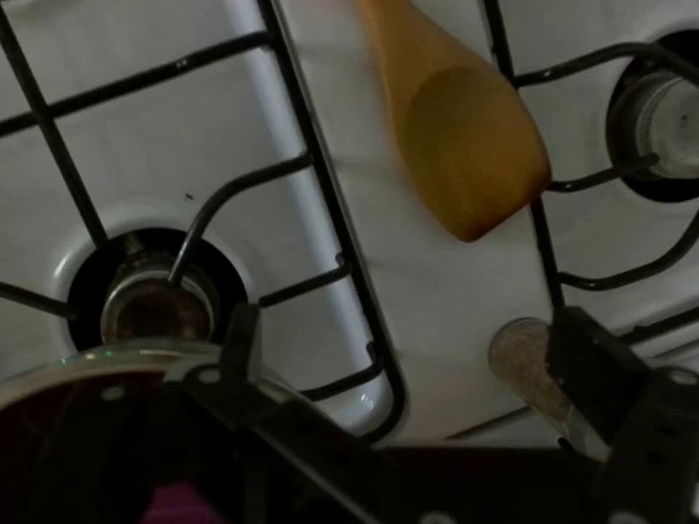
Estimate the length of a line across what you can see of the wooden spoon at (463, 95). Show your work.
Real span ~ 6.2 cm
Opposite edges: (391, 132), (503, 75)
Apparent span = sqrt((503 - 391)**2 + (132 - 75)**2) = 126 px
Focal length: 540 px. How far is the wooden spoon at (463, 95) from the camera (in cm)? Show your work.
Depth = focal length * real span / apparent span = 540 * 6.2 / 126 = 26.6 cm
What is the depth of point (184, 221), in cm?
29.8
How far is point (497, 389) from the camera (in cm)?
32.0
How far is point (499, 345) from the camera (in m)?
0.30
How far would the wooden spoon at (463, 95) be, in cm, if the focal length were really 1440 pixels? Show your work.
Depth = focal length * real span / apparent span = 1440 * 6.2 / 126 = 70.9 cm
